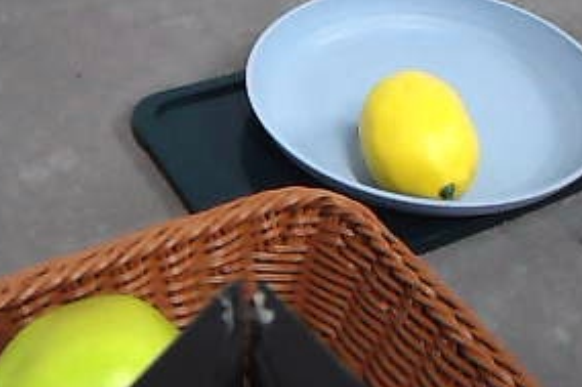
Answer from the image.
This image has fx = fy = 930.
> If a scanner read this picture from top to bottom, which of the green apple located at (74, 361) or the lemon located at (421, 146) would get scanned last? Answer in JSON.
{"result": "the green apple"}
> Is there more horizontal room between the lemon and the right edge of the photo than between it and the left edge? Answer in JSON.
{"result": "no"}
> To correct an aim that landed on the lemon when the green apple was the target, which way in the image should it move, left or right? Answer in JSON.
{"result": "left"}
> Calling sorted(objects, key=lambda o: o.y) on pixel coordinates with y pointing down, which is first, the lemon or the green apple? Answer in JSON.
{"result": "the lemon"}
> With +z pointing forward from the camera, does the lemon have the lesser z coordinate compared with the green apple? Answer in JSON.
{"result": "no"}
